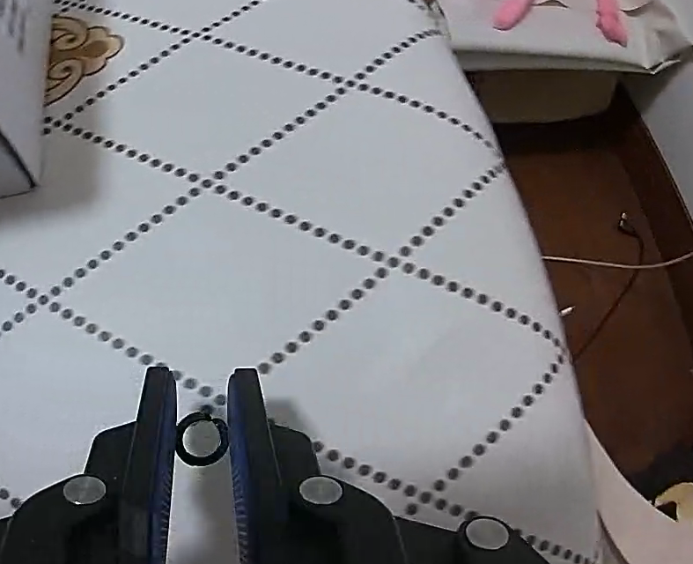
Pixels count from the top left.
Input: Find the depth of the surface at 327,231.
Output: 6.5 inches
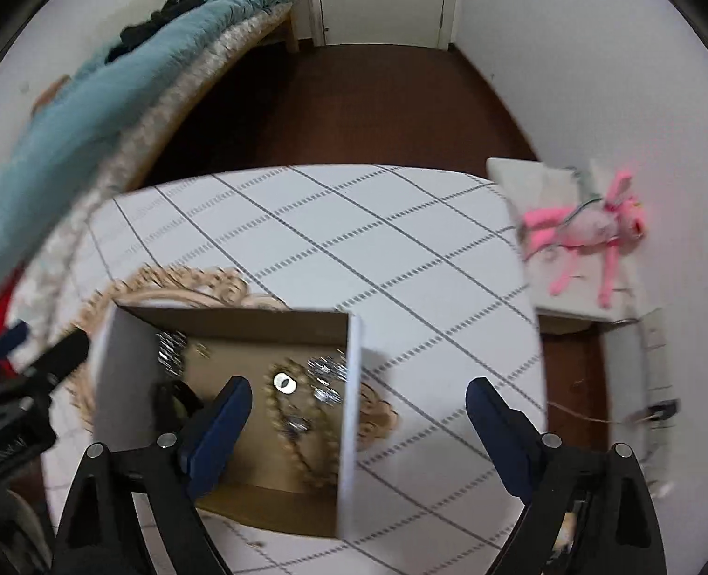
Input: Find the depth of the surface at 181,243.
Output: 10.1 inches
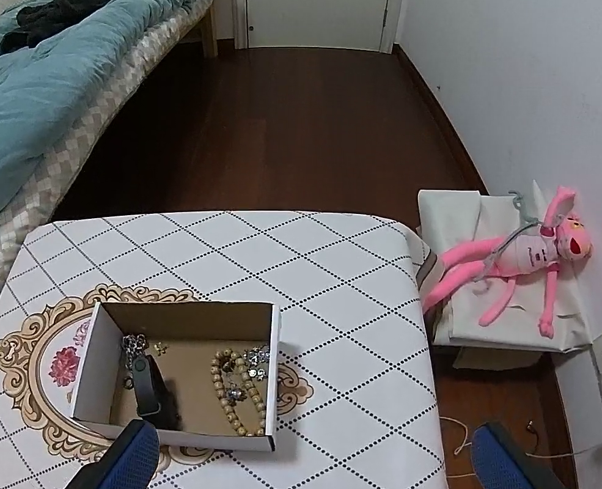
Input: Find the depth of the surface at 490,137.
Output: 42.9 inches
